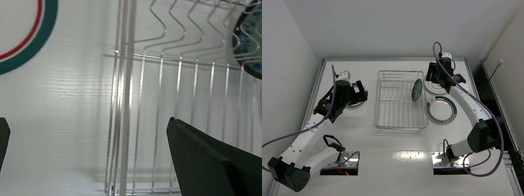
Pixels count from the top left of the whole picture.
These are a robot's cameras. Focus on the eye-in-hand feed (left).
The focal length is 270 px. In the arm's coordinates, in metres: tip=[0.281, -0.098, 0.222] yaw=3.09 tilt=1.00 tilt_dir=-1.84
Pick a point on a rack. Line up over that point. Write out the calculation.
Rack: pixel (199, 63)
Spot straight below the gripper: (39, 119)
Error right in the image ≈ 0.252 m
Error up in the image ≈ 0.087 m
Image right, in the arm's axes = (cos(yaw), sin(yaw)) = (cos(3.09), sin(3.09)) = (-0.999, 0.052)
Image up, in the arm's axes = (-sin(yaw), cos(yaw)) = (-0.052, -0.999)
Move = error right × image right + error up × image up = 0.252 × (-0.999, 0.052) + 0.087 × (-0.052, -0.999) = (-0.256, -0.074) m
Goal = tip + move = (0.281, -0.098) + (-0.256, -0.074) = (0.025, -0.172) m
Distance to move = √((-0.256)² + (-0.074)²) = 0.266 m
Lined up before the move (within 0.02 m)? 0.266 ≥ 0.02, so no
